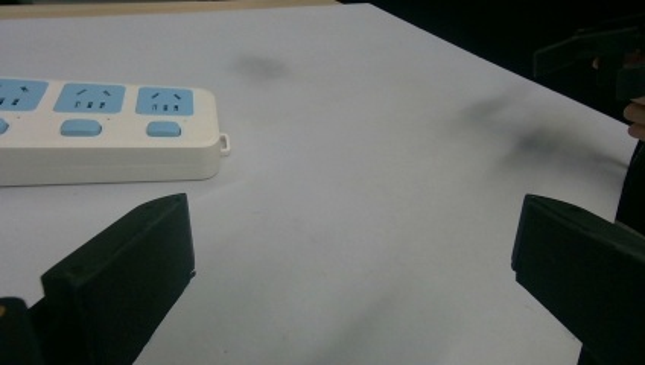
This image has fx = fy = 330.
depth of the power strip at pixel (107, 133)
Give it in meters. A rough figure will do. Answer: 0.19
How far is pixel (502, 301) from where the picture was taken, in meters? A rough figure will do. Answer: 0.20
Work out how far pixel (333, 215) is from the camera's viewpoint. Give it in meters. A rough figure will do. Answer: 0.23
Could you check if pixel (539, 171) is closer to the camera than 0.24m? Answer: no
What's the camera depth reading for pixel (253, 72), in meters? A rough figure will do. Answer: 0.34
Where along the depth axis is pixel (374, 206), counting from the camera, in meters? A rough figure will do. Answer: 0.24
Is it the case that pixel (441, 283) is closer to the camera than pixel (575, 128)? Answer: yes
